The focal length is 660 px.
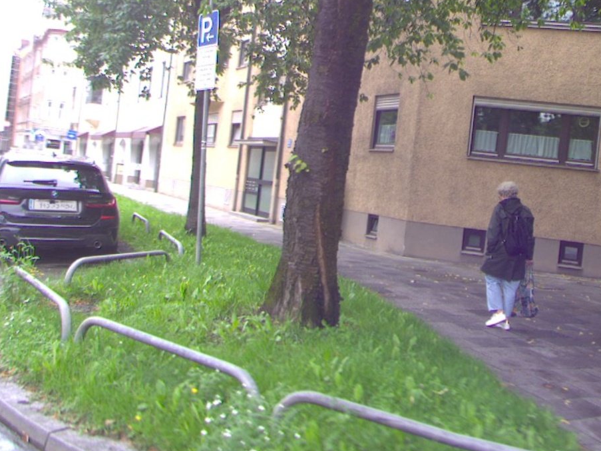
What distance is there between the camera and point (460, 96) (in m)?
13.6

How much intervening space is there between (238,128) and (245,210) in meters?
3.39

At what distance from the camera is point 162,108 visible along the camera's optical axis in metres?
33.9

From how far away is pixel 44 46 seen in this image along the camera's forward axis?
81.1 m

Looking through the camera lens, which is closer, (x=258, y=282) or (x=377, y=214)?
(x=258, y=282)

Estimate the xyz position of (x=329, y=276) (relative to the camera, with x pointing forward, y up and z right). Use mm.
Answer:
(5409, -396, 249)

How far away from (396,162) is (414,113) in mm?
1152

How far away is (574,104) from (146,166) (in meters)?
26.8

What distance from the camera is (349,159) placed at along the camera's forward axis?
5.49 meters

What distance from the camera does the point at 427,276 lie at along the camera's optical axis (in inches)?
424

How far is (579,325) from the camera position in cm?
782

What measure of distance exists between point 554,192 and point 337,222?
9017 millimetres

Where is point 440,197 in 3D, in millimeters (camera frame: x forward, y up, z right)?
(13808, 576, 3007)

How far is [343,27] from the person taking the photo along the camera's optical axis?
515 cm

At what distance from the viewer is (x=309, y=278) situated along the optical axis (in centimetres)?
540

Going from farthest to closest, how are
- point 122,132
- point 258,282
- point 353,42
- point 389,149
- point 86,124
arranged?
point 86,124
point 122,132
point 389,149
point 258,282
point 353,42

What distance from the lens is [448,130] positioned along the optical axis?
539 inches

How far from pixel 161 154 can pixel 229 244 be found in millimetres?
22691

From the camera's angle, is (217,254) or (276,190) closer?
(217,254)

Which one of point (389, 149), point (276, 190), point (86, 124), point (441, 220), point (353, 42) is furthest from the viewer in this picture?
point (86, 124)

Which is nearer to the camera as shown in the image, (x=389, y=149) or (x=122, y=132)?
(x=389, y=149)

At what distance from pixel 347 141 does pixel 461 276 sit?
663cm

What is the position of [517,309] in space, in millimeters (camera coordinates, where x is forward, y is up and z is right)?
(7340, -932, 2494)
